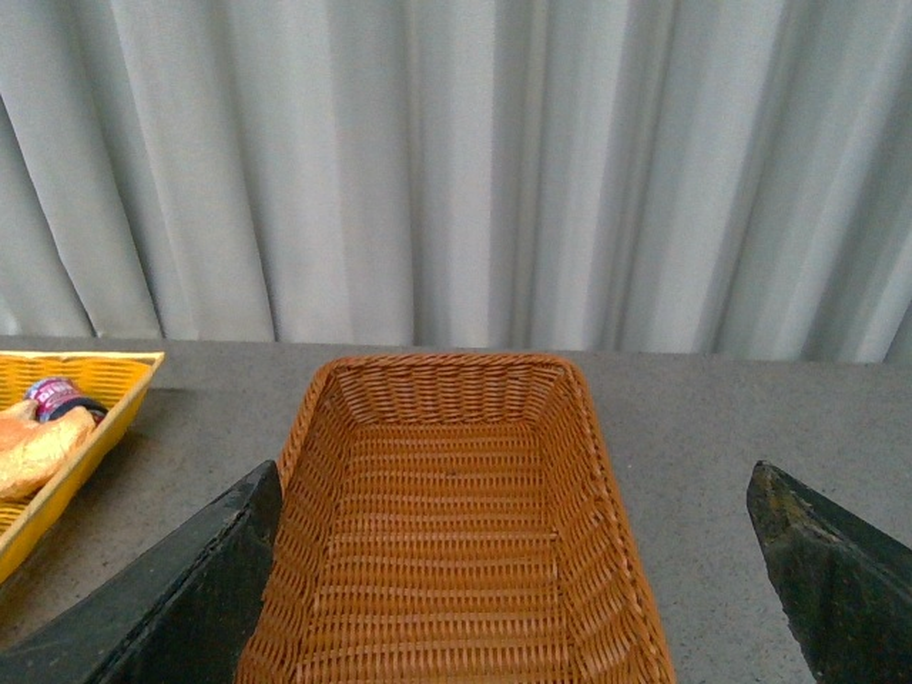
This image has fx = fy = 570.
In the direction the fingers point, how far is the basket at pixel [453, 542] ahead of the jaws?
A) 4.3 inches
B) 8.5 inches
B
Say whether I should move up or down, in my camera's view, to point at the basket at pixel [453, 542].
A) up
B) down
B
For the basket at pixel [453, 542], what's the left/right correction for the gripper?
0.4 inches to the left
